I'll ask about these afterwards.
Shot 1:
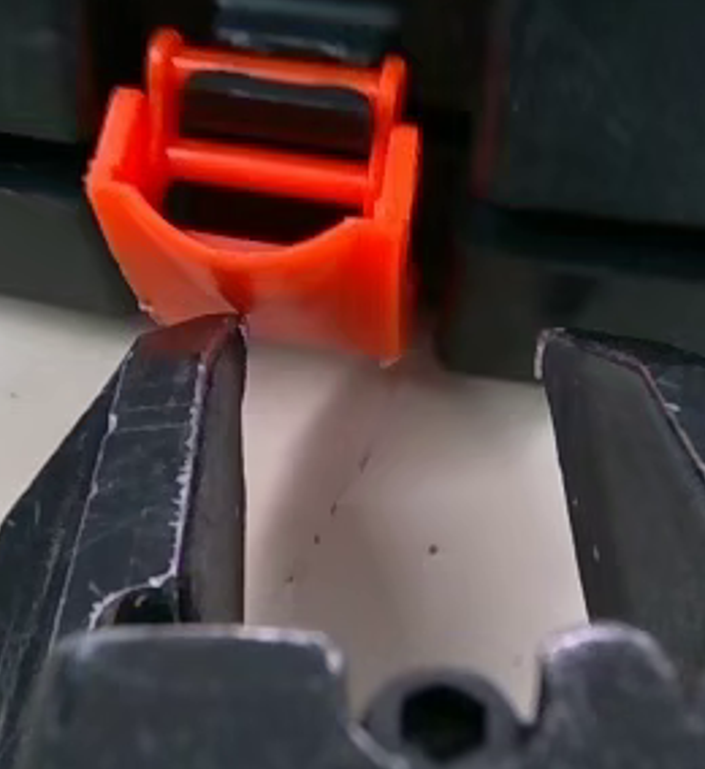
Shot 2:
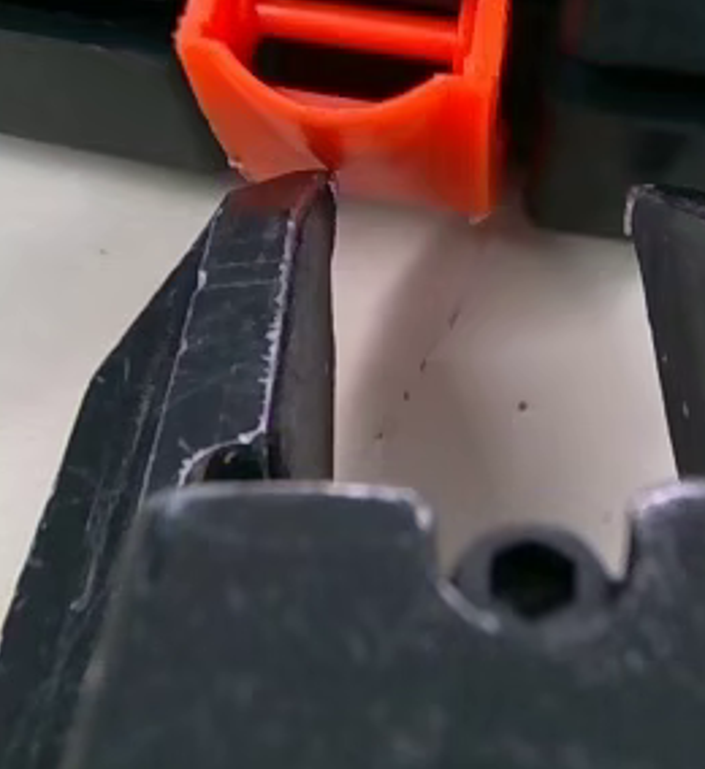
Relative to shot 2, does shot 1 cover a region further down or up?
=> up
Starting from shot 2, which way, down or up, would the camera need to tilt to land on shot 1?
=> up
